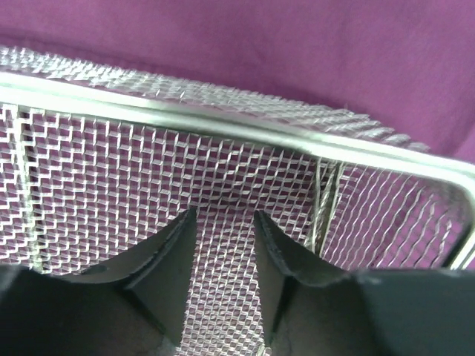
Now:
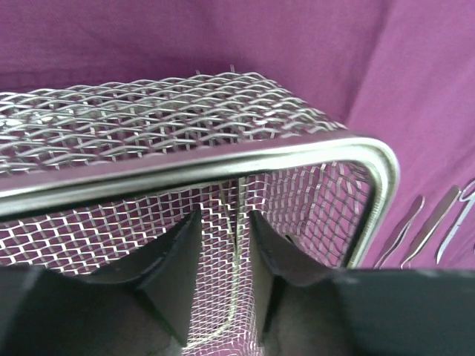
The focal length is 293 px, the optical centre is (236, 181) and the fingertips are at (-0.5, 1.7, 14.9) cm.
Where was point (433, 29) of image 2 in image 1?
out of view
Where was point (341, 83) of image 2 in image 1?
[439, 142]
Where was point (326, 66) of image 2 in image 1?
[429, 124]
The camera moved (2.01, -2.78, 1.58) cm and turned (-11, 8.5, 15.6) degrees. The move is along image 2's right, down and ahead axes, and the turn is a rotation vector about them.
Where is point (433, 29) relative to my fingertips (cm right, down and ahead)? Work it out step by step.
Match in image 1: out of view, so can't triangulate
Estimated depth ~ 14.4 cm
Right of the camera ~ 9.9 cm
Down from the camera ~ -7.6 cm
Offset = (right, down, depth) - fingertips = (9.9, -7.6, 14.4) - (-0.5, 1.7, 14.9) = (10.4, -9.3, -0.5) cm
Between the fingers? no
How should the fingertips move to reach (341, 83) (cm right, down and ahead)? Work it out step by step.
Match in image 1: (439, 142)
Lens distortion: small
Corrected for the turn = (439, 142) rotated by (11, -8.5, -15.6) degrees = (366, 42)
Disparity in y = 42 - 83 = -41 px
Pixels from centre = 42 - 181 = -139 px
Depth = (focal length * move down - pixels from centre * move ahead) / disparity = (293 * (-2.78) - (-139) * 1.58) / (-41) = (-814.54 - (-219.62)) / (-41) = -594.92 / (-41) = 14.5 cm
Right of the camera = (x - centre x) * depth / focal length = (341 - 236) * 14.5 / 293 = 5.2 cm
Down from the camera = (y - centre y) * depth / focal length = (83 - 181) * 14.5 / 293 = -4.8 cm
Offset = (right, down, depth) - fingertips = (5.2, -4.8, 14.5) - (-0.5, 1.7, 14.9) = (5.7, -6.5, -0.4) cm
Between the fingers? no
